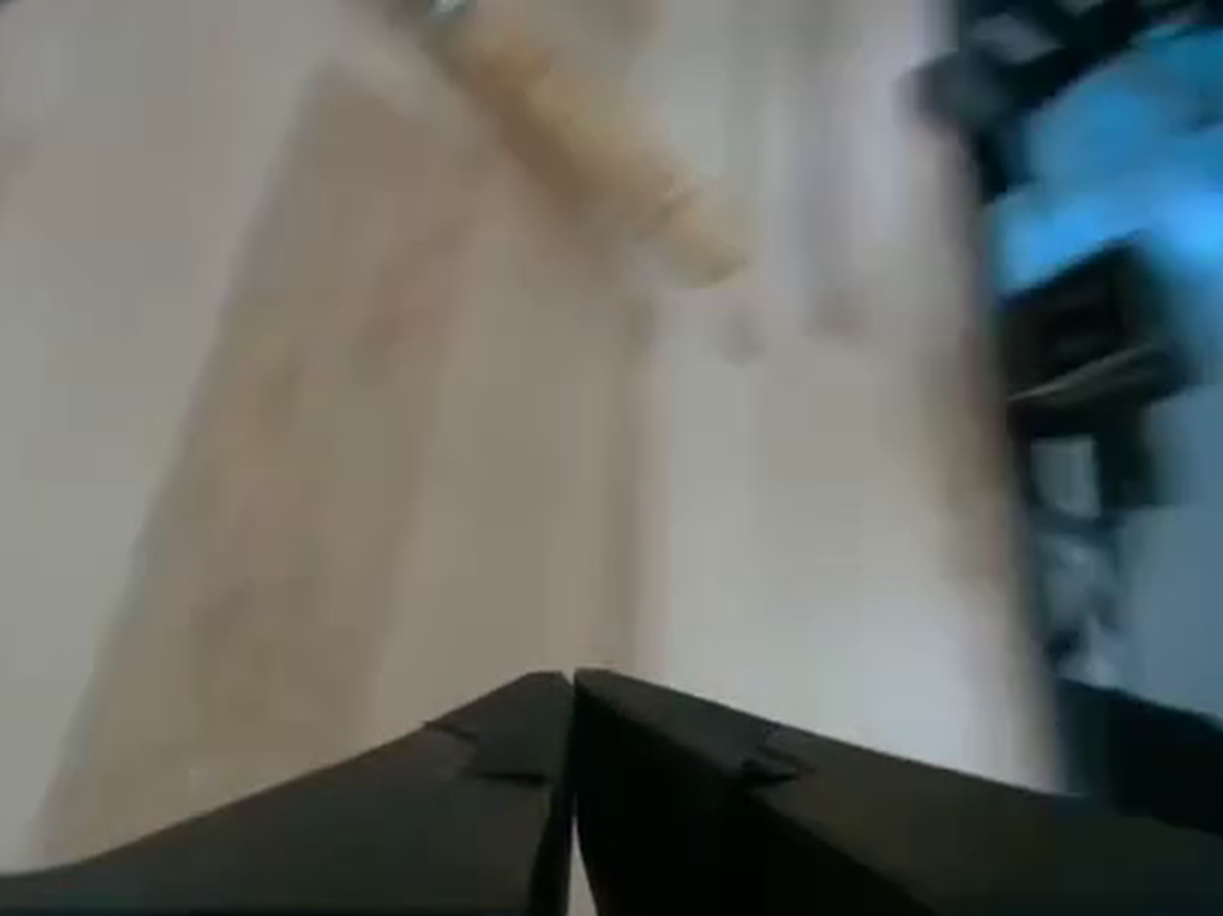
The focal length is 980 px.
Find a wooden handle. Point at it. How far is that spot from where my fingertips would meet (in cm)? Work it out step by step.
Where the fingertips would meet: at (574, 720), depth ~ 11.0 cm
Wooden handle: at (569, 109), depth ~ 24.0 cm
Ahead = object depth - fingertip depth = 24.0 - 11.0 = 13.0 cm
Right of the fingertips ~ 1.1 cm
Down from the fingertips ~ -12.8 cm
Straight-line distance = sqrt(ahead**2 + right**2 + down**2) = sqrt(13.0**2 + 1.1**2 + (-12.8)**2) = 18.3 cm
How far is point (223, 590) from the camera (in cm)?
16.9
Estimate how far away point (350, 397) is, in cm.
19.6
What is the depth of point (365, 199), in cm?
21.8
